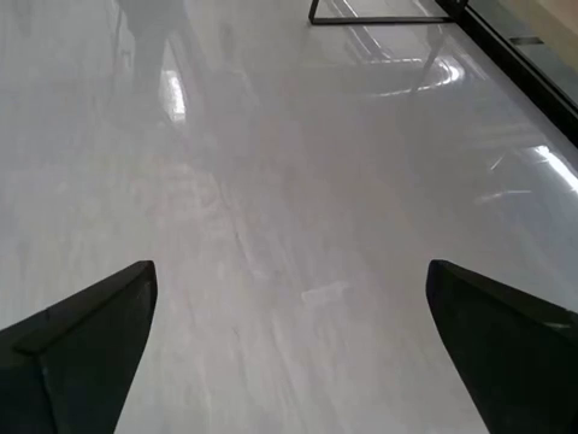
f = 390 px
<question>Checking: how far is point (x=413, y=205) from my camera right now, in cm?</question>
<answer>31.6 cm.</answer>
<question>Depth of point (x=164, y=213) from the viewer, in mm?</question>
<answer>263 mm.</answer>
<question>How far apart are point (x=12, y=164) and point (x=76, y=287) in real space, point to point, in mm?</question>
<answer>111 mm.</answer>
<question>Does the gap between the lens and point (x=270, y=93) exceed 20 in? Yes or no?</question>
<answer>No.</answer>
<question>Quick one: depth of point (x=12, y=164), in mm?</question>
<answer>260 mm.</answer>
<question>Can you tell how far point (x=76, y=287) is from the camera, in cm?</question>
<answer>22.2 cm.</answer>
